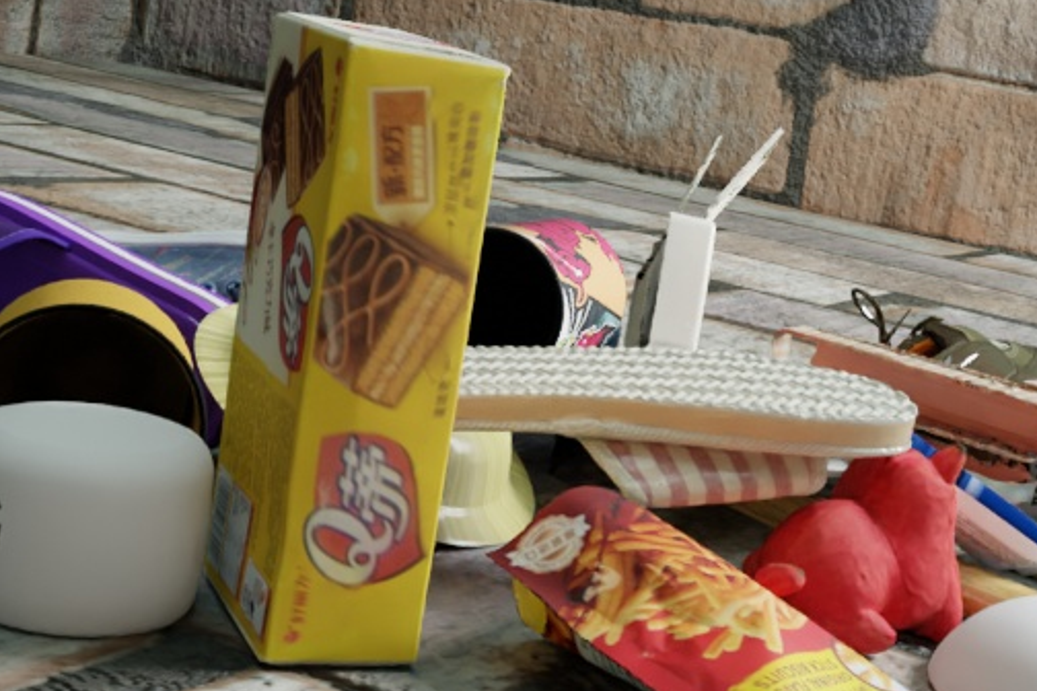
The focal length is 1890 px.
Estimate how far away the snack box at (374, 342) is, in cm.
71.7
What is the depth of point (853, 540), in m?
0.798
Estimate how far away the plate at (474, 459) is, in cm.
91.4
